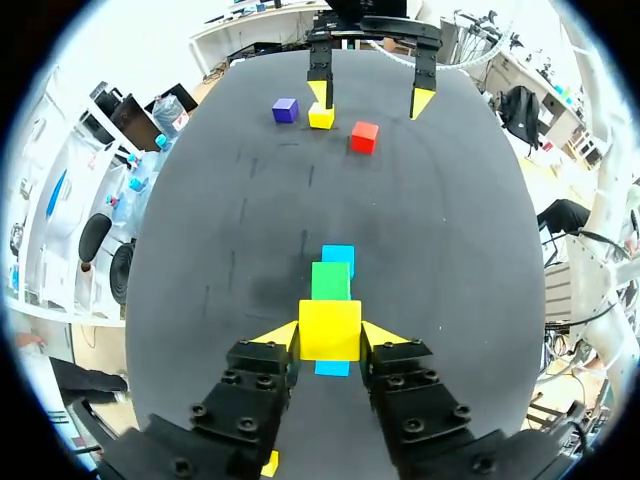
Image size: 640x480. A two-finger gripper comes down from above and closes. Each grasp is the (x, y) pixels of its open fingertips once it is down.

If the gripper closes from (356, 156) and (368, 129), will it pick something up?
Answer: Yes

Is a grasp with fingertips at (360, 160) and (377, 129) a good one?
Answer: Yes

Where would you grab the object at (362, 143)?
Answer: [[345, 137], [382, 146]]

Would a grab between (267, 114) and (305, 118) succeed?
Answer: Yes

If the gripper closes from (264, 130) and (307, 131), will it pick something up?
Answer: No

